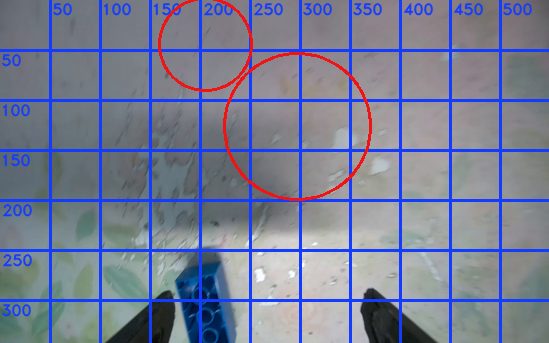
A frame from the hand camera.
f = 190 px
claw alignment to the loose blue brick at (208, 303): left: 4.5 centimetres; down: 5.7 centimetres
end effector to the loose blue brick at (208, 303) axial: 3.5 centimetres
